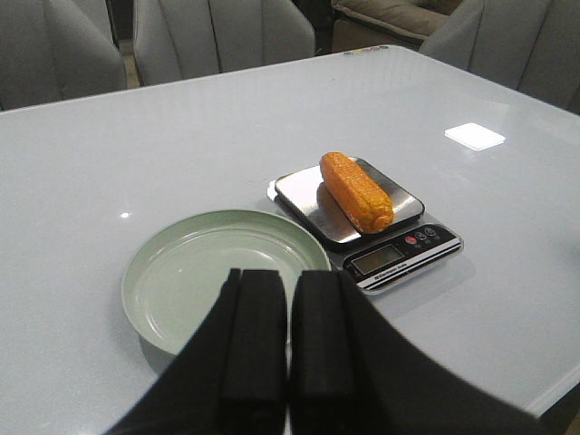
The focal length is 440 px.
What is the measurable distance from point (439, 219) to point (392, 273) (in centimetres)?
14.8

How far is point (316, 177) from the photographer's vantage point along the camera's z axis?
0.55 meters

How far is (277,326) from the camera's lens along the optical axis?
0.09 m

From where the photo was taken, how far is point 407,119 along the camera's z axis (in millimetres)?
783

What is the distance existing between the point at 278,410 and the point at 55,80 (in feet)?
3.62

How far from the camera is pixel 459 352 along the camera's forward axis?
39.9 centimetres

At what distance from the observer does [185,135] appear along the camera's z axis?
2.337 feet

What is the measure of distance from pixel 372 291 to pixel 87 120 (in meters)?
0.57

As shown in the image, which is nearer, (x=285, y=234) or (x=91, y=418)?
(x=91, y=418)

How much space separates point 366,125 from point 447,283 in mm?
363

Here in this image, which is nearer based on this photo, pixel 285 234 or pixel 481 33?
pixel 285 234

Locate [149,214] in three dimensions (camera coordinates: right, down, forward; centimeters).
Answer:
(-17.2, 2.1, 54.3)

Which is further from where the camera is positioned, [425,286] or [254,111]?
[254,111]

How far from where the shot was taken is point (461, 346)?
403mm

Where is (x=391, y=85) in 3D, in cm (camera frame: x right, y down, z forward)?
(20.5, -22.8, 91.1)

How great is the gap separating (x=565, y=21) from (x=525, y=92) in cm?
18.2

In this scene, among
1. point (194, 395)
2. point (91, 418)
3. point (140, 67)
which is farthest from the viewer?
point (140, 67)

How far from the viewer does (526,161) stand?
0.68m

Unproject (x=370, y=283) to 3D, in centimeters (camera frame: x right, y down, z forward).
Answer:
(7.7, 8.3, 43.0)

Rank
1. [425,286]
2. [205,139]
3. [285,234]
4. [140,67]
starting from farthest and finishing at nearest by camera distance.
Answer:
[140,67] → [205,139] → [285,234] → [425,286]

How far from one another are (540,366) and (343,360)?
387mm

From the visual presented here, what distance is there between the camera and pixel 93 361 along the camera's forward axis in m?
0.38

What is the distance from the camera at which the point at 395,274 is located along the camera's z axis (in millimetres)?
441
